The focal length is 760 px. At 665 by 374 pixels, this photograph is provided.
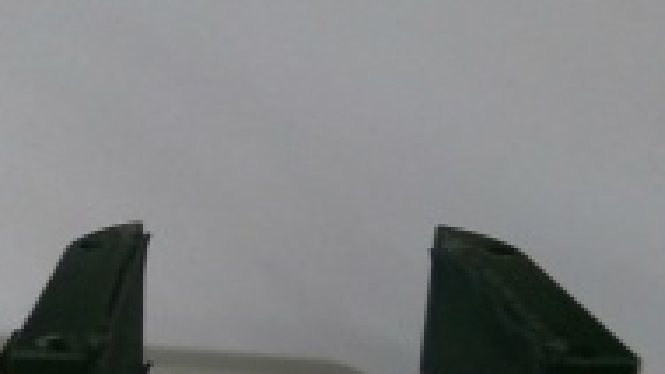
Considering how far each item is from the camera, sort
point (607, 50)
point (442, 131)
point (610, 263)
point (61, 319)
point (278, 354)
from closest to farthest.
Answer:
point (61, 319) → point (278, 354) → point (610, 263) → point (442, 131) → point (607, 50)

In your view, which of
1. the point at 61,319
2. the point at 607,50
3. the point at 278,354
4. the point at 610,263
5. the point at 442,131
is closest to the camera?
the point at 61,319

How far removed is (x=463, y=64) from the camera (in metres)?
0.26

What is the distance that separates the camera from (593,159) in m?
0.24

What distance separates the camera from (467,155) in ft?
0.78

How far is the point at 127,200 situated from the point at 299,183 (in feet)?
0.17

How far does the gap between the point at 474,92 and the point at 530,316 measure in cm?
17.8

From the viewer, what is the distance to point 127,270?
0.282 feet

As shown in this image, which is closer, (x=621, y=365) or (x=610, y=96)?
(x=621, y=365)

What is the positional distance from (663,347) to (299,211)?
101 millimetres

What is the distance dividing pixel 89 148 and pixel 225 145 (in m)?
0.04

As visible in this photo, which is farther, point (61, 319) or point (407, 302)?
point (407, 302)

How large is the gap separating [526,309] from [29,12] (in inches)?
9.32

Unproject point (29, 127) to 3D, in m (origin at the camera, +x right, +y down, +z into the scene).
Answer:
(-0.098, -0.020, 0.237)

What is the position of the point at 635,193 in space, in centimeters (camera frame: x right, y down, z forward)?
(8.5, 0.3, 23.4)

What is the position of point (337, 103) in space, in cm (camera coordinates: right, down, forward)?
(0.1, -2.6, 24.8)

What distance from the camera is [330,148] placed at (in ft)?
0.78

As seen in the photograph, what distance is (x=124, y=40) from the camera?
0.26 meters

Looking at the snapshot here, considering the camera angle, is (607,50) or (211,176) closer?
(211,176)

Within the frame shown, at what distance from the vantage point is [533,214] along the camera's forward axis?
0.750ft

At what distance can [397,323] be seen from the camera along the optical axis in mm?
207

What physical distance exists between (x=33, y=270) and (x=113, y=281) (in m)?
0.14

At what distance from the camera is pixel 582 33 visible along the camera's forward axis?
26.8 cm
